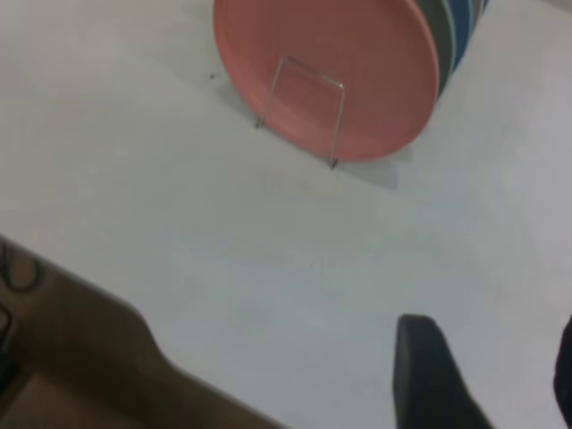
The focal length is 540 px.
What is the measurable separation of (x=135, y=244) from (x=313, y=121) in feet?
0.658

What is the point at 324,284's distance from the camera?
45.9 cm

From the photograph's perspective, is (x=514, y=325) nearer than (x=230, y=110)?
Yes

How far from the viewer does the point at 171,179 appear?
0.488 metres

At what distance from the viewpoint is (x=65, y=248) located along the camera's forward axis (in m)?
0.446

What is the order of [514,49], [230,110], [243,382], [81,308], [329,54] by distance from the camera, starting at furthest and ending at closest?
[81,308] → [514,49] → [230,110] → [329,54] → [243,382]

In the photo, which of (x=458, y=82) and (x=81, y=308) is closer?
(x=458, y=82)

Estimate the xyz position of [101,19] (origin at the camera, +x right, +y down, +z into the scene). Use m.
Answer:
(-0.185, -0.206, 0.565)

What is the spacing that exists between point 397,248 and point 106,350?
3.295 feet

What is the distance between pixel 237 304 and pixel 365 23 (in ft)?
0.800

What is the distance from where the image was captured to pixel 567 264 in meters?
0.498

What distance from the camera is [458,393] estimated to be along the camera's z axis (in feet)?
0.303

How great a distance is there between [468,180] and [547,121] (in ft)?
0.419

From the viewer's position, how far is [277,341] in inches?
17.00

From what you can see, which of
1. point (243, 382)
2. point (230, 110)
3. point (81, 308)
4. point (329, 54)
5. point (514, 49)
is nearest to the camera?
point (243, 382)

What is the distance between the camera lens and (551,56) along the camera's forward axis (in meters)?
0.621

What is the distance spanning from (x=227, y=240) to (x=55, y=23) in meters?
0.295

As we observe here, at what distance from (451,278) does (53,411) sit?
1.063 metres

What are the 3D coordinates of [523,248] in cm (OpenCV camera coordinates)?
(22.0, 2.6, 49.9)

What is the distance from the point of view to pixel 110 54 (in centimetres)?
54.5

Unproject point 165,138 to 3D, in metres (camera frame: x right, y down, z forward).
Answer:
(-0.107, -0.076, 0.508)

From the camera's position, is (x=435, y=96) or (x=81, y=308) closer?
(x=435, y=96)

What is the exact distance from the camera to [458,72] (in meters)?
0.593
